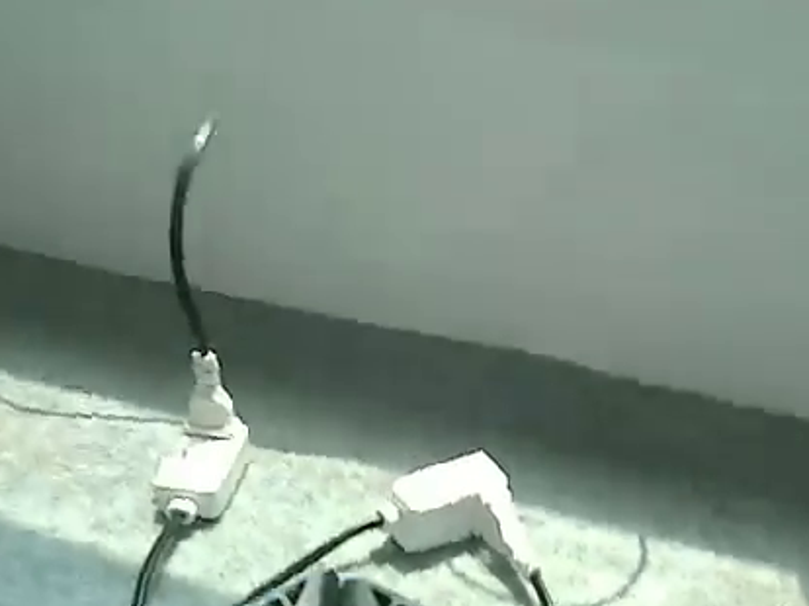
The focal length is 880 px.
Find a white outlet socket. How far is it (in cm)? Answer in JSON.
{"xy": [452, 501], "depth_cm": 35.6}
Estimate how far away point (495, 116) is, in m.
0.41
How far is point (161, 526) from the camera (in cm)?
36.9
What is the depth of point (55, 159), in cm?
50.6
